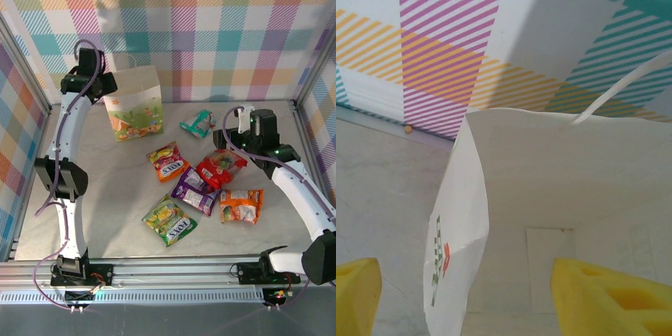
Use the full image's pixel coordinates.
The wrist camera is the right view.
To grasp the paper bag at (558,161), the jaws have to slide right.
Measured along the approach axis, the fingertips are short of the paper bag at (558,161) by 0.109m.
